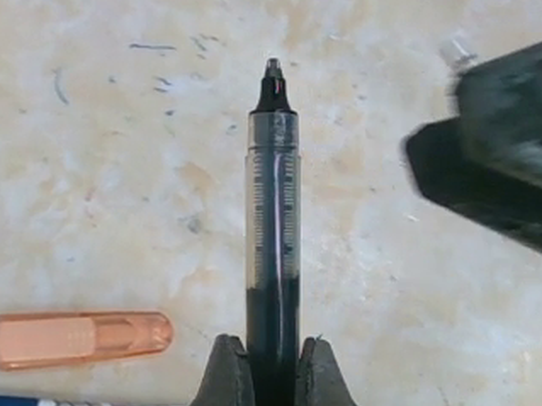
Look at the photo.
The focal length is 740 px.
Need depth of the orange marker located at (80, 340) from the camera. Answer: 34.9 centimetres
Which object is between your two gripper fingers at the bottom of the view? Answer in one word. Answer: Pen
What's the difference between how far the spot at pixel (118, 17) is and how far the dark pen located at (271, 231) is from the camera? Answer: 28.5 centimetres
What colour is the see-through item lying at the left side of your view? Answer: It is orange.
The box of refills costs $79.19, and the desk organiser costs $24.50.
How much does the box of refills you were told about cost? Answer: The box of refills costs $79.19.
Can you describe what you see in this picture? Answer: I see a clear-barrelled pen with dark ink pointing up between dark gripper fingers, above a mottled, marked surface with a see-through orange item on the left and a blurry dark object on the right.
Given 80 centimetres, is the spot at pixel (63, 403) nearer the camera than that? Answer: yes
